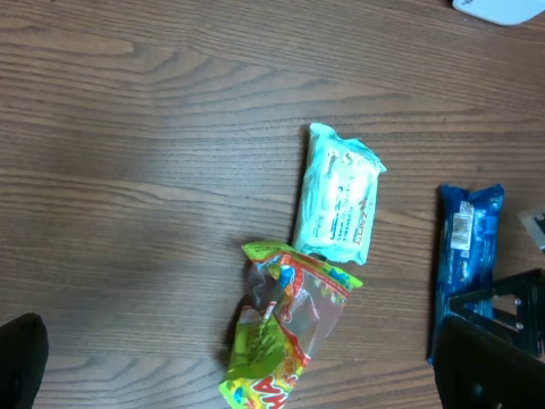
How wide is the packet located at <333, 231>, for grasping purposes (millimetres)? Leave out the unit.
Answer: 69
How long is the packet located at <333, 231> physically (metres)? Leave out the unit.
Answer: 0.113
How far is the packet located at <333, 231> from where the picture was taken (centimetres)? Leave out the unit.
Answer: 34.1
